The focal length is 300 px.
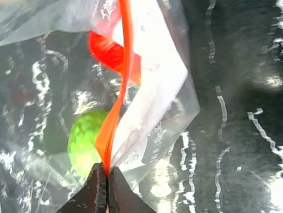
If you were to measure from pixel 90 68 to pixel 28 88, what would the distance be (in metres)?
0.107

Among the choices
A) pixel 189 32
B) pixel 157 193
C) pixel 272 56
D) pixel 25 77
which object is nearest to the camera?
pixel 272 56

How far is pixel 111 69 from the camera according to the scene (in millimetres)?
343

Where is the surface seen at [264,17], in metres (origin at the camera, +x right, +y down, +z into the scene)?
(0.106, -0.077, 0.276)

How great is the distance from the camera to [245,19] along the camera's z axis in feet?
0.924

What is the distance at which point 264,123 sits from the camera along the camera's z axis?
0.923 feet

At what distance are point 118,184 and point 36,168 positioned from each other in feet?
1.103

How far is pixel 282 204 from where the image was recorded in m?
0.280

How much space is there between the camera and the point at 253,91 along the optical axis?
11.15 inches

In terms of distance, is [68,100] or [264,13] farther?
[68,100]

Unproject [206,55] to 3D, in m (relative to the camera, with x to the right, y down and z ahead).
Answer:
(0.062, -0.049, 0.298)

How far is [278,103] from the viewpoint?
27.6 cm

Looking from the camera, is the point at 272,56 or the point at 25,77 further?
the point at 25,77

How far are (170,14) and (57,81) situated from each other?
0.166 m

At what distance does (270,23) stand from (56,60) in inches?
9.59

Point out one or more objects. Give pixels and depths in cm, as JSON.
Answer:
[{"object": "bag", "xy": [18, 101], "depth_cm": 41.1}]

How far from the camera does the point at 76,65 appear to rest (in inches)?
14.30

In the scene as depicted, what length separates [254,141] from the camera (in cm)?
28.6
